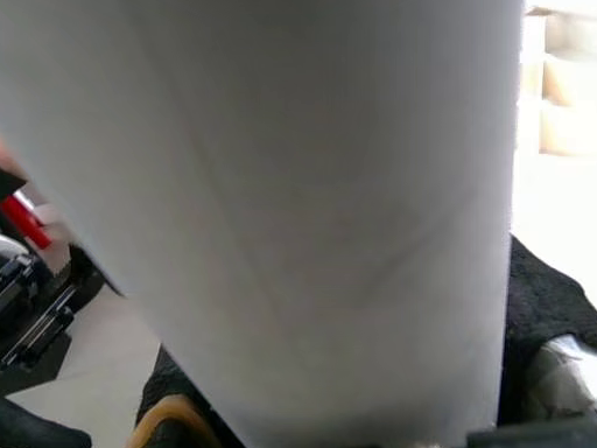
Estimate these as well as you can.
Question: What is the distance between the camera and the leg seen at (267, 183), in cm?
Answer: 4.4

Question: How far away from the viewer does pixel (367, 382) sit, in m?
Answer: 0.061

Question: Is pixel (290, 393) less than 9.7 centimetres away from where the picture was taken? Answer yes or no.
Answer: Yes.

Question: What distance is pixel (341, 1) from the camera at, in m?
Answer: 0.037

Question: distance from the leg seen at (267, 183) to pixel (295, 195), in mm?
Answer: 3

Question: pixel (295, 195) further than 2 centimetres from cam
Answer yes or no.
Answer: Yes.

